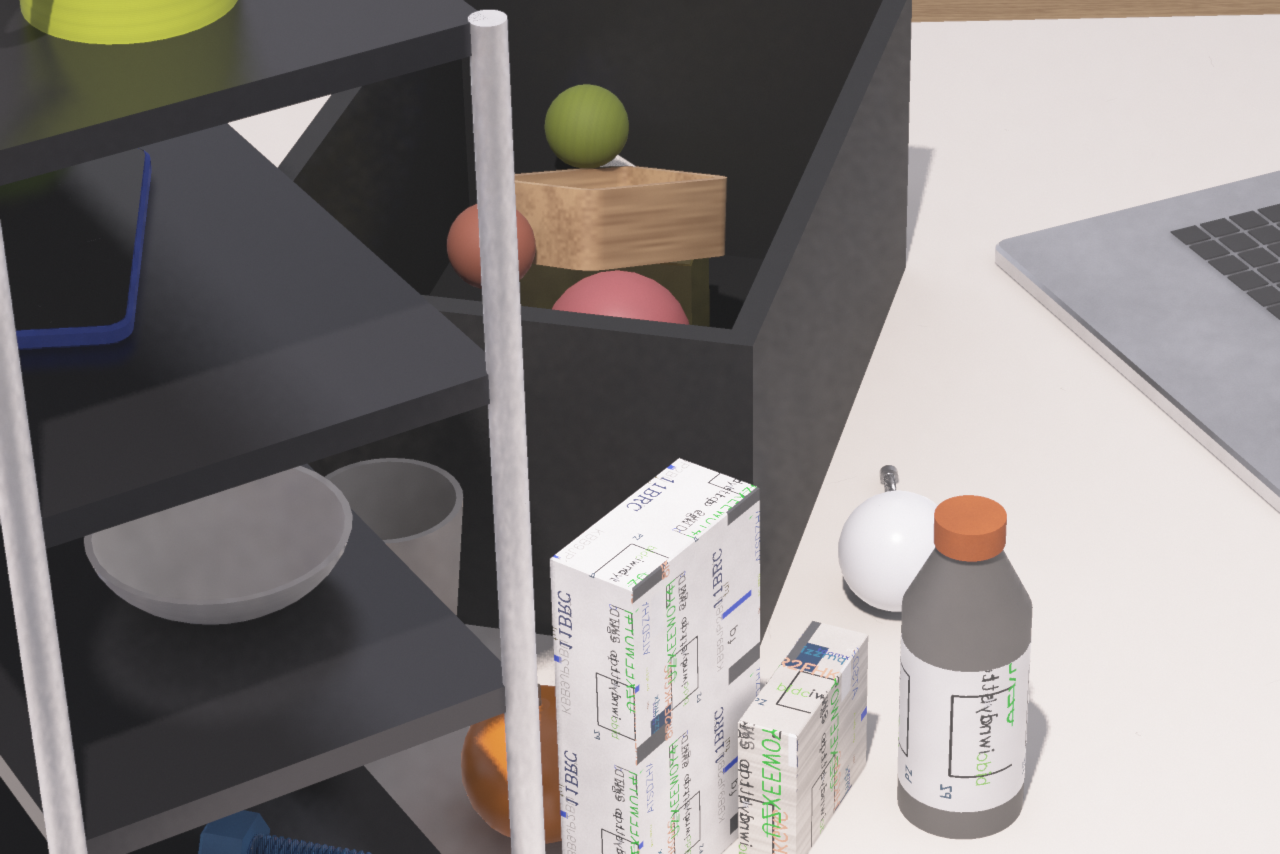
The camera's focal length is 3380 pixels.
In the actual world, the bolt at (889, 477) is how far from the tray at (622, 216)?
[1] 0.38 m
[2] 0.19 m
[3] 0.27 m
2

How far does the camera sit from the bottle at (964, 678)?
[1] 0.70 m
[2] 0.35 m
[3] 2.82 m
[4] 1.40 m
4

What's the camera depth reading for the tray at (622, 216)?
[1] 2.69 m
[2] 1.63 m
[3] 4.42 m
2

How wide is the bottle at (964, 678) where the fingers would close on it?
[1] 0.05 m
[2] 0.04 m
1

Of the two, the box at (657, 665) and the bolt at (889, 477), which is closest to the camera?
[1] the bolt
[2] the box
2

